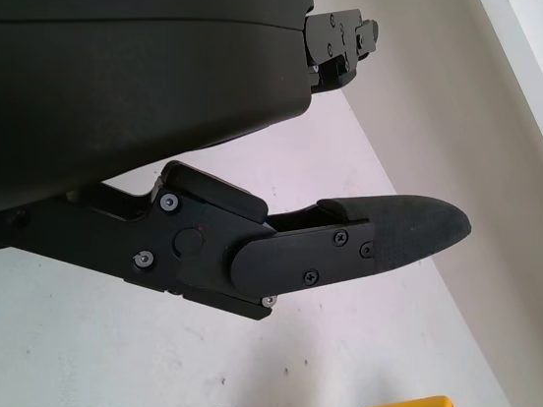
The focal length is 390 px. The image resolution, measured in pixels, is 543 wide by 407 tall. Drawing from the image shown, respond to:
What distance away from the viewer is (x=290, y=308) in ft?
0.935

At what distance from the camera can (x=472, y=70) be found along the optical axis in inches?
22.47

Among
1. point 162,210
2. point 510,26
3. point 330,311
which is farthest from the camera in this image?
point 510,26

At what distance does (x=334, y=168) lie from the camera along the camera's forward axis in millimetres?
474

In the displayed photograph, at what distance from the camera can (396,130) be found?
630 millimetres

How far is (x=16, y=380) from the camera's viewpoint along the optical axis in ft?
0.419

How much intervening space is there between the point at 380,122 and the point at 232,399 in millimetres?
527

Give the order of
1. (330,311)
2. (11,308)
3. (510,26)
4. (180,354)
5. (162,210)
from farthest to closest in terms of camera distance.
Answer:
(510,26), (330,311), (180,354), (11,308), (162,210)

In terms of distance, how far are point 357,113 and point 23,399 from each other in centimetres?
59.3

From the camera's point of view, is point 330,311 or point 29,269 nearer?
point 29,269

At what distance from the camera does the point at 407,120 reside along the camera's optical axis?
24.46 inches

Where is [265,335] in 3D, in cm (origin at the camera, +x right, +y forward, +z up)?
(-0.4, 25.0, -8.5)

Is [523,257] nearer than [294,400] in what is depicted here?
No

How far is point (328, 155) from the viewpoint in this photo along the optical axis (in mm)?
468

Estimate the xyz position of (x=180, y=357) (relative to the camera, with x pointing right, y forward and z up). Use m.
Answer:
(-0.044, 0.188, -0.074)

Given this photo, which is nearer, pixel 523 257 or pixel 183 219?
pixel 183 219

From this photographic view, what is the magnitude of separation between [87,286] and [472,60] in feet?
1.997

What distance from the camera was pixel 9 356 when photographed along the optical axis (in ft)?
0.421

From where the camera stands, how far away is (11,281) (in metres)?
0.136

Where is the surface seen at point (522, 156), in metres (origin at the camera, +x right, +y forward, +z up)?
(0.395, 0.594, 0.073)

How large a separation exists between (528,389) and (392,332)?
1.689ft

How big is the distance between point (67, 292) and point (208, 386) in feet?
0.285

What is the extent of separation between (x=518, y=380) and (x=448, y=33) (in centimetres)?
64.6
